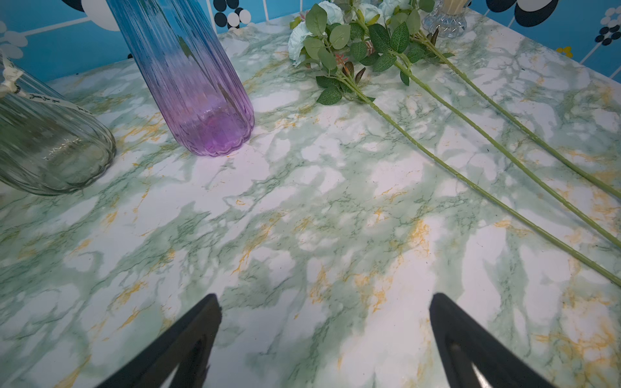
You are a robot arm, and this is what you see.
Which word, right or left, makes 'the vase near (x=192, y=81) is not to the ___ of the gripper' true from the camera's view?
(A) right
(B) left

A

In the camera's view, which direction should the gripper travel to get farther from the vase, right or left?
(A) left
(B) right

B

